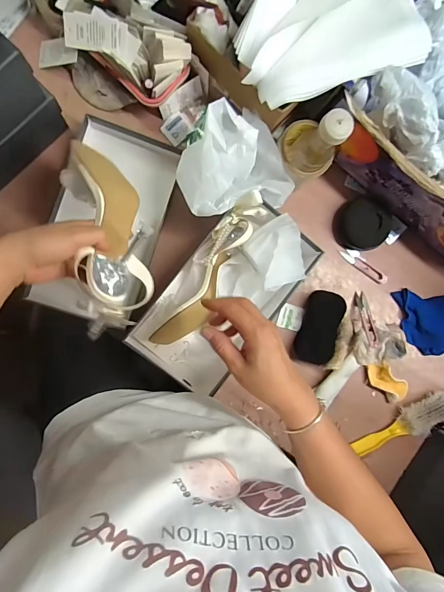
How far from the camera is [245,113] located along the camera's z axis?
1.788ft

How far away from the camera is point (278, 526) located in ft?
0.84

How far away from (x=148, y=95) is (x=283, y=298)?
0.38 m

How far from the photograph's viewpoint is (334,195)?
2.098 ft

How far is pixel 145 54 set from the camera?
53.1cm

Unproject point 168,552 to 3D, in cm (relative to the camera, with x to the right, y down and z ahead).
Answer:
(-3.3, 16.0, 22.3)

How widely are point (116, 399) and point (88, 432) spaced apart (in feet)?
0.28

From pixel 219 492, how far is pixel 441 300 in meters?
0.58

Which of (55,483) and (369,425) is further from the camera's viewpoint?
(369,425)

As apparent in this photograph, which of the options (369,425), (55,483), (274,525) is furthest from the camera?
(369,425)

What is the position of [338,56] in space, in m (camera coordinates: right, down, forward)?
(0.156, -0.320, 0.476)

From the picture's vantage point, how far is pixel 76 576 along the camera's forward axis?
0.640 ft

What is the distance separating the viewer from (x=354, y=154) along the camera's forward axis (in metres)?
0.58

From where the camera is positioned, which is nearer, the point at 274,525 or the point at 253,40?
the point at 274,525

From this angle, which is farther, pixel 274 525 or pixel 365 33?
pixel 365 33

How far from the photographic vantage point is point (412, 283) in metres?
0.66

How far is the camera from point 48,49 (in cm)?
56.4

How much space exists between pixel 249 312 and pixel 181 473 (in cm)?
17.3

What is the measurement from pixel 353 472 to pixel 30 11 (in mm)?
774

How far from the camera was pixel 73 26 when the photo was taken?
51.6 centimetres

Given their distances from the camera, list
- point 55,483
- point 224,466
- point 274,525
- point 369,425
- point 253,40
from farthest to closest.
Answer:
point 369,425 > point 253,40 > point 55,483 > point 224,466 > point 274,525

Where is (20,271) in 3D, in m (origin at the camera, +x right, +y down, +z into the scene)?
(-0.203, -0.025, 0.360)

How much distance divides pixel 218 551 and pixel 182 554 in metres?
0.03
